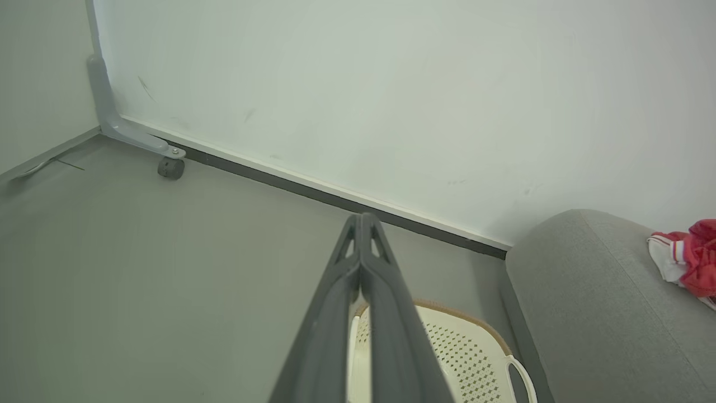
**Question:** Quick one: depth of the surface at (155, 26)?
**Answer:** approx. 55.6 cm

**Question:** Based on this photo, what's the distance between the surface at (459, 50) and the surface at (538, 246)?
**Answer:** approx. 47.2 cm

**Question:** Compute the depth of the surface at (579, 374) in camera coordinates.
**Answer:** approx. 44.7 cm

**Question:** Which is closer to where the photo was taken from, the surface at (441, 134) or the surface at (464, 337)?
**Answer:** the surface at (464, 337)

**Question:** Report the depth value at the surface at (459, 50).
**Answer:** approx. 54.7 cm

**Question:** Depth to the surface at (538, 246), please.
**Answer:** approx. 62.6 cm

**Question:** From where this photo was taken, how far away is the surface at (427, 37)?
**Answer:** approx. 53.8 cm

